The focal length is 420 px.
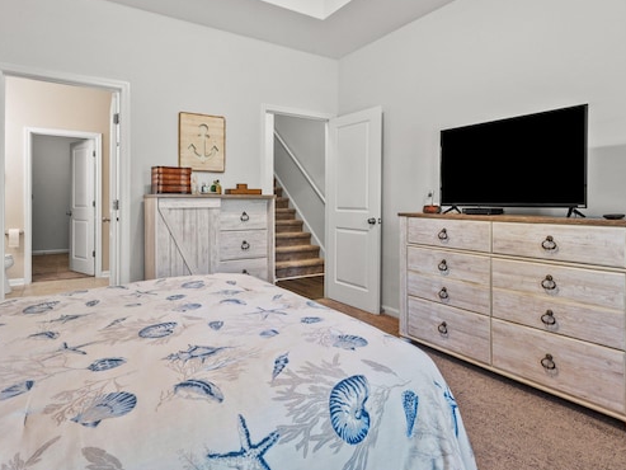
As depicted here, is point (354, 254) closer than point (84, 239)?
Yes

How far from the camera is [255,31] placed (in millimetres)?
3903

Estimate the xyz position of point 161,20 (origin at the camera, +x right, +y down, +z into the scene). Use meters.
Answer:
(-1.28, -1.82, 3.63)

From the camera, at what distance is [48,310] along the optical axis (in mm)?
1550

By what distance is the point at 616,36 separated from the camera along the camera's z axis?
231 cm

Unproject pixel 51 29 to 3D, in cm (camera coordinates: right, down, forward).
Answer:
(-195, -153, 322)

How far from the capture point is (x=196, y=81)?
3.82 m

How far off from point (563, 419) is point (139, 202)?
336 centimetres

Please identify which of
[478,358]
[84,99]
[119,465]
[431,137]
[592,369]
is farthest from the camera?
[84,99]

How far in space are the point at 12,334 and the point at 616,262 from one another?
8.01ft

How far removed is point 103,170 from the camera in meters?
5.87

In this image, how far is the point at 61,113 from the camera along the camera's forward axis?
5.65 meters

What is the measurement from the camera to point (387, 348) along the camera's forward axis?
3.78 feet

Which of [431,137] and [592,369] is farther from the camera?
[431,137]

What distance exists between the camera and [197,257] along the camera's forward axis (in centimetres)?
339

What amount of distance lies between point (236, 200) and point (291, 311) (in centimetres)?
229

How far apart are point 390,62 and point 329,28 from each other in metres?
0.64

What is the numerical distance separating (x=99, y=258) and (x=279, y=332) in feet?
17.1

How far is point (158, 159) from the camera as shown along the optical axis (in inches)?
145

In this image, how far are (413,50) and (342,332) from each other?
10.5 feet

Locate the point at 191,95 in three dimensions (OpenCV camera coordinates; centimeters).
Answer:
(-109, -125, 380)

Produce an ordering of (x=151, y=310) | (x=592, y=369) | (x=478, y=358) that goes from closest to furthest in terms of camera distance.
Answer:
(x=151, y=310), (x=592, y=369), (x=478, y=358)

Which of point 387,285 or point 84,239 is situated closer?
point 387,285
